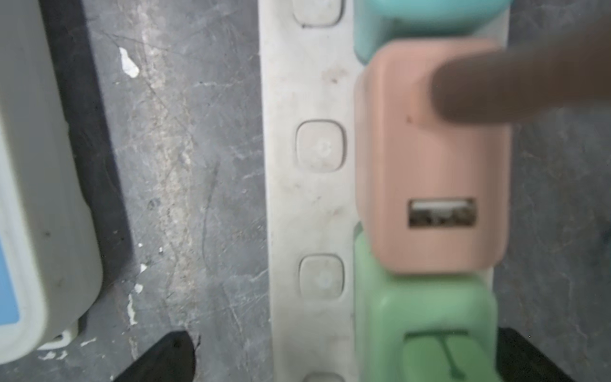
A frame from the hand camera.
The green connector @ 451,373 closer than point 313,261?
Yes.
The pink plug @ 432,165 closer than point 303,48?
Yes.
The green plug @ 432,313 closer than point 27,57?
Yes.
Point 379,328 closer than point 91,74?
Yes.
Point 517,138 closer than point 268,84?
No.
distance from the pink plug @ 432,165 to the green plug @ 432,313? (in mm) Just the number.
27
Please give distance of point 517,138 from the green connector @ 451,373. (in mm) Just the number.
107
